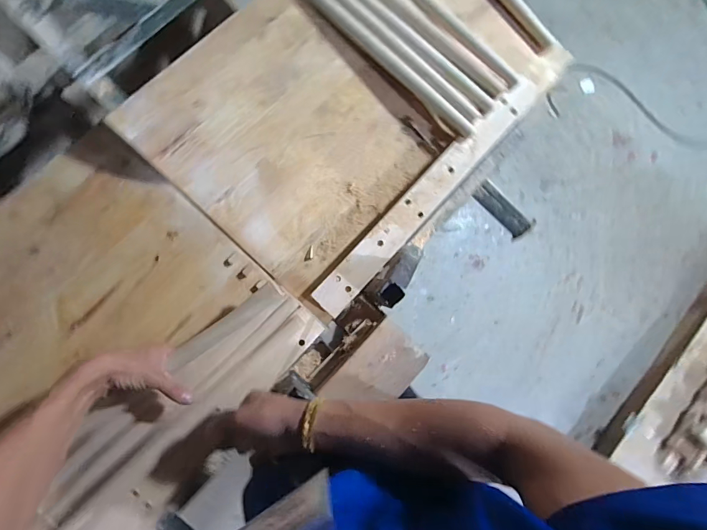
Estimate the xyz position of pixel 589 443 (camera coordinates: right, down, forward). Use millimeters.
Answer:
(840, 636, 1310)

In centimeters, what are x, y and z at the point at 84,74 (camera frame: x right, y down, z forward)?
(-40.5, -28.6, 55.3)

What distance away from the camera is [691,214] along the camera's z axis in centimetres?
150.9

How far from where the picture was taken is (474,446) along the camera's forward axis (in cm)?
32.0

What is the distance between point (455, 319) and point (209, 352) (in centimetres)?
102.9

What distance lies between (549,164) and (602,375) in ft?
2.757

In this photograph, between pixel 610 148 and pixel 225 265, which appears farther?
pixel 610 148

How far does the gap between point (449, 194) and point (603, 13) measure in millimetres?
1794

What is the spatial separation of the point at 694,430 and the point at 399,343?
4.244 ft

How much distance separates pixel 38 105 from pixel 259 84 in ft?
1.064

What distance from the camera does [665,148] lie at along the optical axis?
4.977ft

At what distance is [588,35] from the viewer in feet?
5.681

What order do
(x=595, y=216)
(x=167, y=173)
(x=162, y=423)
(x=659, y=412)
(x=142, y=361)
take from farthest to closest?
(x=595, y=216) → (x=659, y=412) → (x=167, y=173) → (x=162, y=423) → (x=142, y=361)

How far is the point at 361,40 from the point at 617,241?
137.5cm

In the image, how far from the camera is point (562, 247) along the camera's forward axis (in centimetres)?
145.0

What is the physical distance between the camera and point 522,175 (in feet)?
4.898

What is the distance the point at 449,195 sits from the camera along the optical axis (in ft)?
1.985

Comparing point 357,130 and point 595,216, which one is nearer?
point 357,130

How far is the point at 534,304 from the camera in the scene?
4.606ft

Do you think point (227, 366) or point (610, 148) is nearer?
point (227, 366)

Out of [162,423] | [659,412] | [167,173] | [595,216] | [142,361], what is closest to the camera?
[142,361]

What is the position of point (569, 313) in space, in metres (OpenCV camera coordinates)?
(0.819, 0.186, 1.397)

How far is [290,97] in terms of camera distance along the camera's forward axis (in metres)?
0.595
